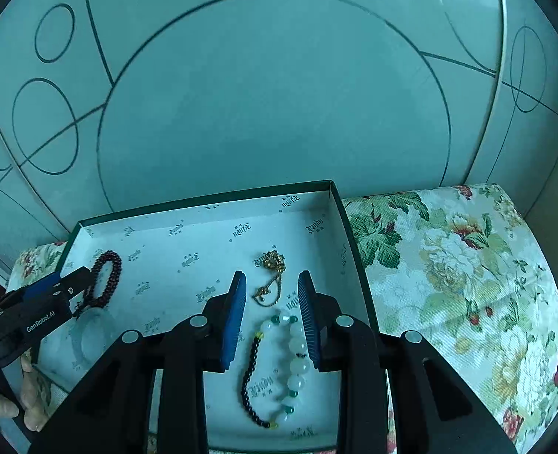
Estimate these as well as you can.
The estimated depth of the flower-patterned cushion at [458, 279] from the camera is 162 millimetres.
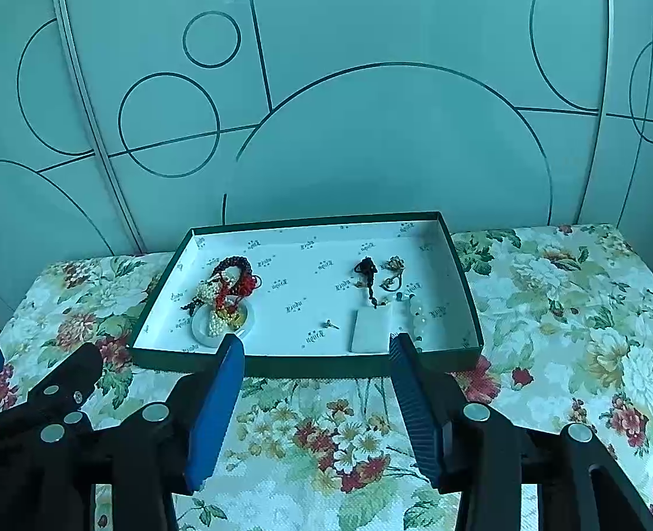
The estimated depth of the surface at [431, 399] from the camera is 85 millimetres.
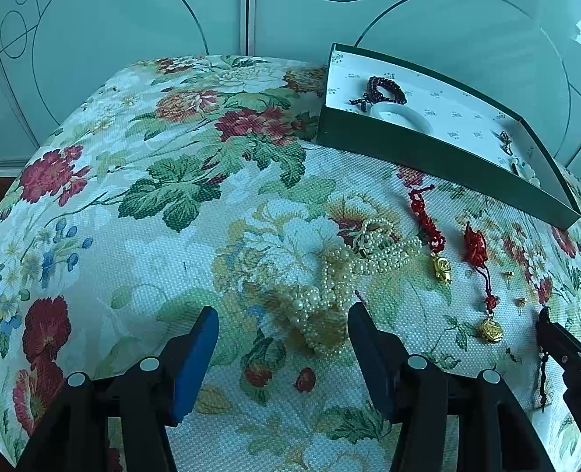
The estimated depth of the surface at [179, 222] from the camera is 157 millimetres.
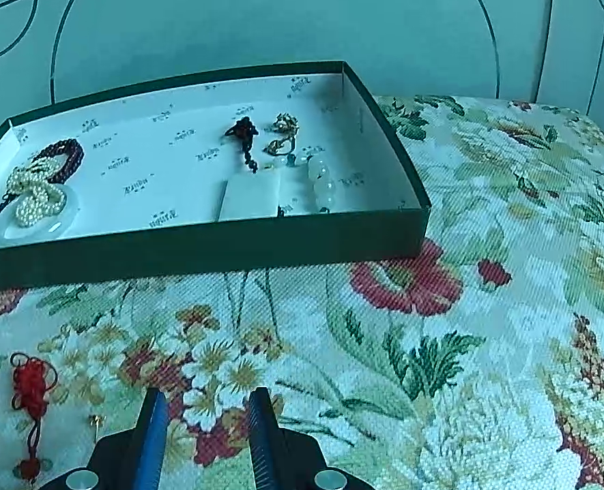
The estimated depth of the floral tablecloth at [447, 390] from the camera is 174 millimetres.
